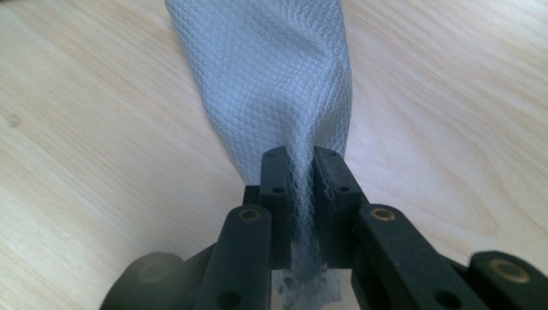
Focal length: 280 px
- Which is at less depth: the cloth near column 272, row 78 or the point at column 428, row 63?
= cloth near column 272, row 78
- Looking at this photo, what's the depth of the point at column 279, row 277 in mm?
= 89
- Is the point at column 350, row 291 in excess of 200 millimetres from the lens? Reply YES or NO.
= NO
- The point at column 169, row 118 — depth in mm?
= 129
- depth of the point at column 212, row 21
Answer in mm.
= 109
